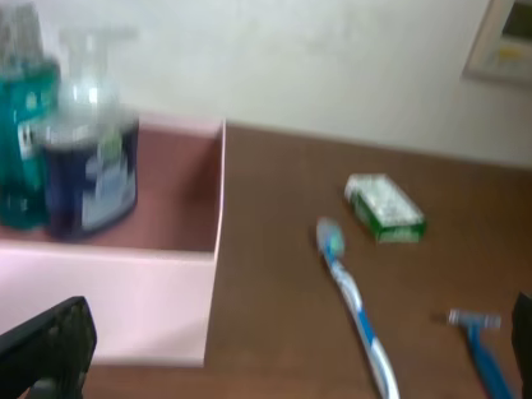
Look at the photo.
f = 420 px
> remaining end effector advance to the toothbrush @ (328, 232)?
0.269 meters
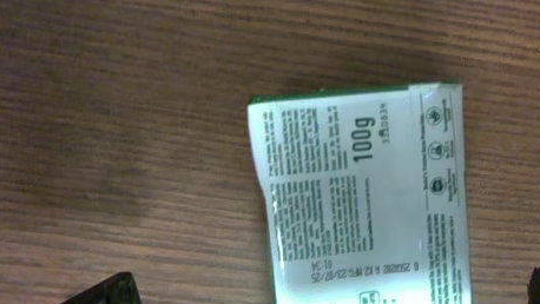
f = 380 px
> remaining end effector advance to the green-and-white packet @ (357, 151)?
0.016 meters
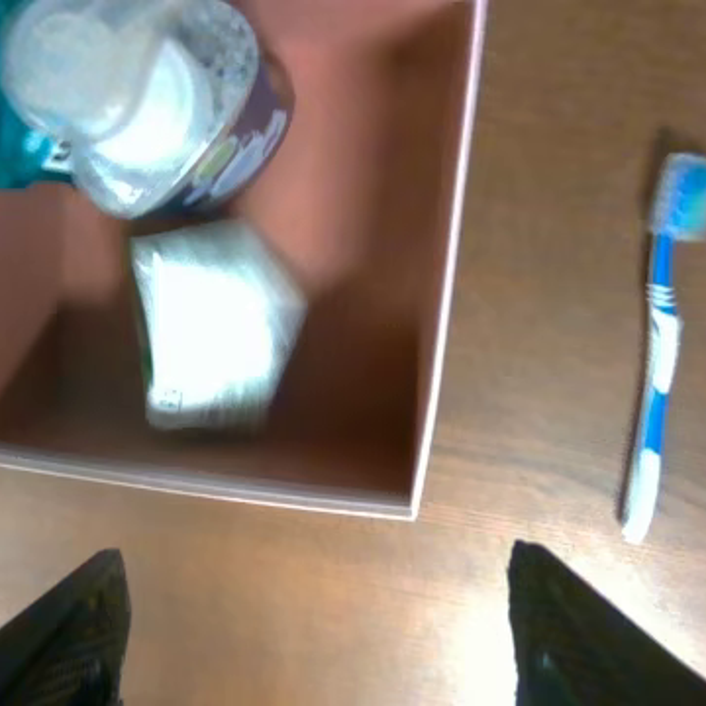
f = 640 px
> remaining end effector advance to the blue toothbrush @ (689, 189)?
0.220 meters
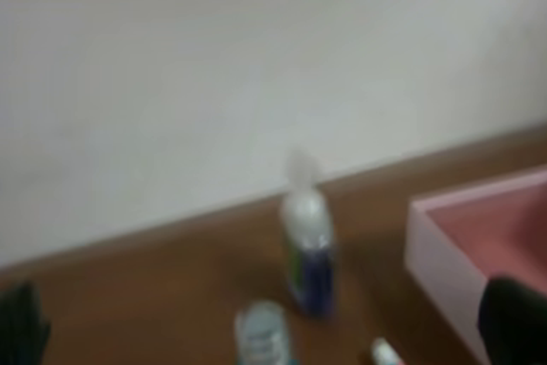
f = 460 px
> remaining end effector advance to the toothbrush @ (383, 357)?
0.232 meters
